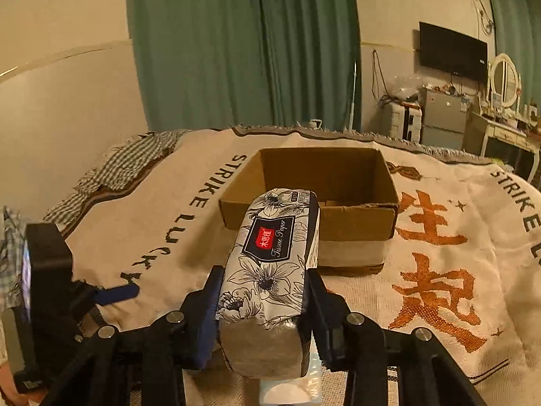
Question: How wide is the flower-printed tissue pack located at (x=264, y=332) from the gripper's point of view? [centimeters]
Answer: ~3.6 centimetres

